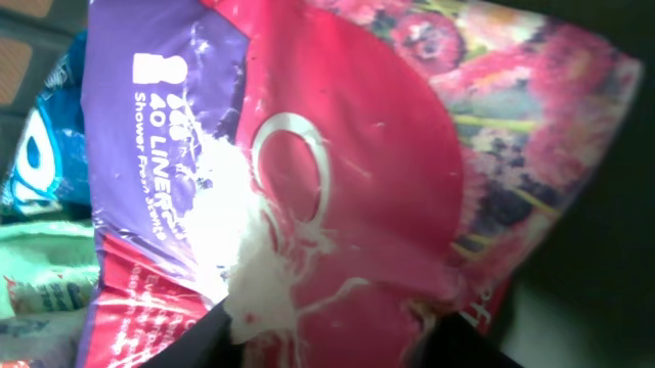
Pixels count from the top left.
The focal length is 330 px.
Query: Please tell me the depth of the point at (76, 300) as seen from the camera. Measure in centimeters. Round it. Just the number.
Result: 13
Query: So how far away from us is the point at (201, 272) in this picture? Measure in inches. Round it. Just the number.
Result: 3
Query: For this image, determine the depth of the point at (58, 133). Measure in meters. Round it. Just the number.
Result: 0.11
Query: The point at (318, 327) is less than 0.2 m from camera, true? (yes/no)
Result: Yes
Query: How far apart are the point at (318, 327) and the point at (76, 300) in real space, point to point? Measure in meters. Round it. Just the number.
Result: 0.11
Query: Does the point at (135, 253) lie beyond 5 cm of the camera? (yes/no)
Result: Yes
